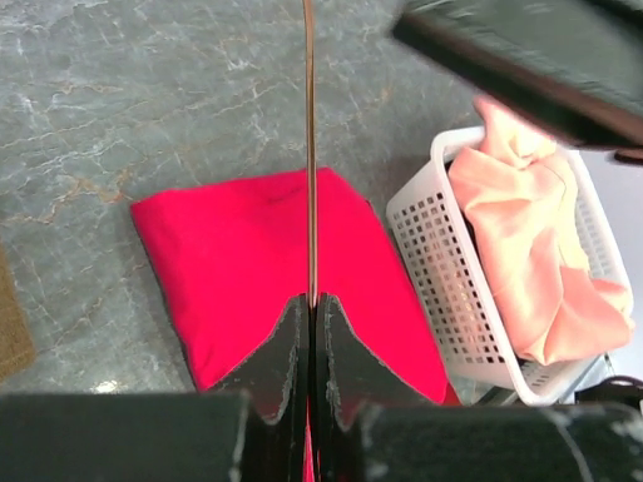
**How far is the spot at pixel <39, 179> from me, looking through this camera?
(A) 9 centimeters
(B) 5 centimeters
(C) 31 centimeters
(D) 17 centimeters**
(C)

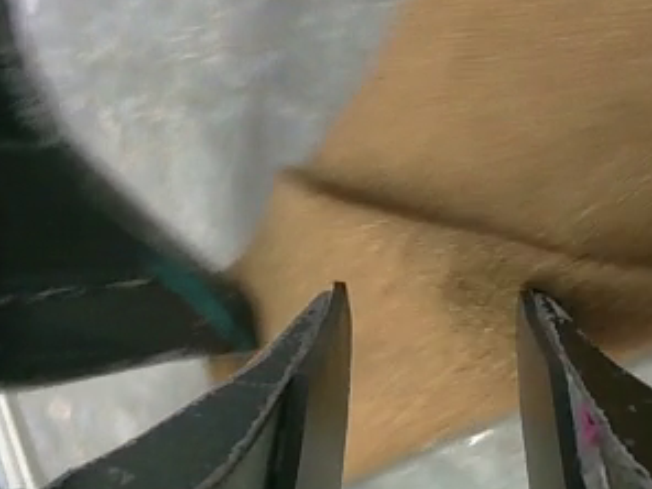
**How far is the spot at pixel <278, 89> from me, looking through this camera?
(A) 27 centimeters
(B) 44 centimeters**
(A)

